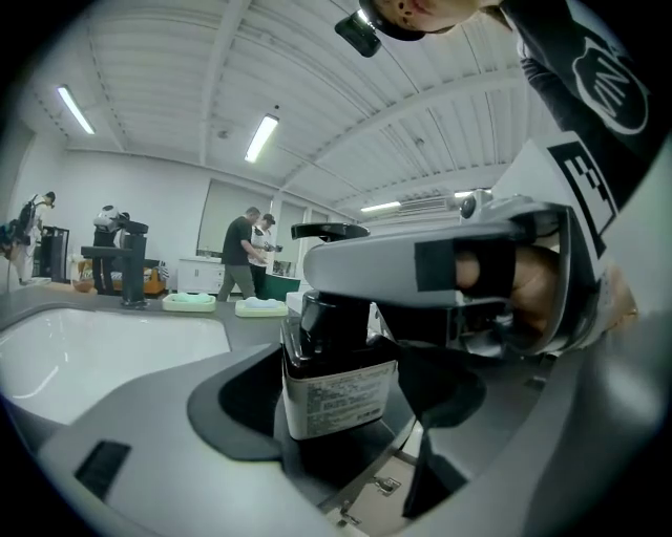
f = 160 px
For the surface at [316, 203] and the surface at [334, 169], whose distance to the camera is larger? -> surface at [316, 203]
How far does the surface at [280, 199] lie from the point of view of this shot in cm? Just the number. -> 376
How far does the surface at [448, 165] lie from the point of view of this shot in cm? Just the number. -> 216
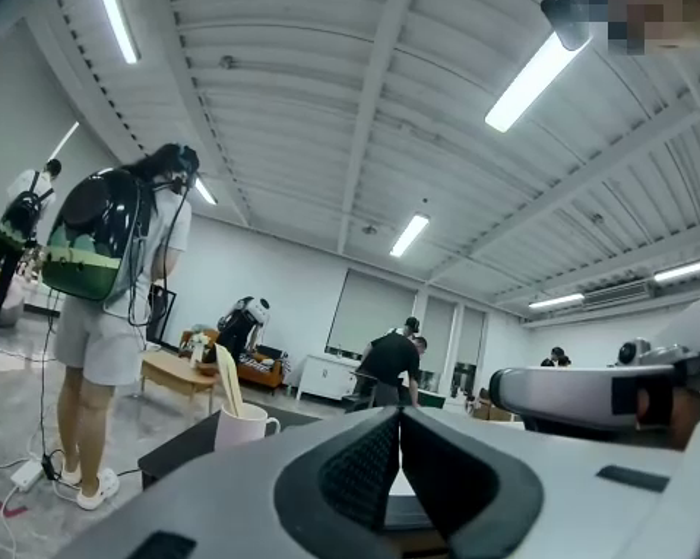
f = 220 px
For the surface at [253, 180] and the cup at pixel [246, 423], whose distance to the camera is larger? -> surface at [253, 180]
How far does the surface at [434, 339] lie from the point of view of this shot in cm? Just the number. -> 429
How far does the surface at [341, 263] lie from the point of view of this shot in cm? Just the number. -> 446
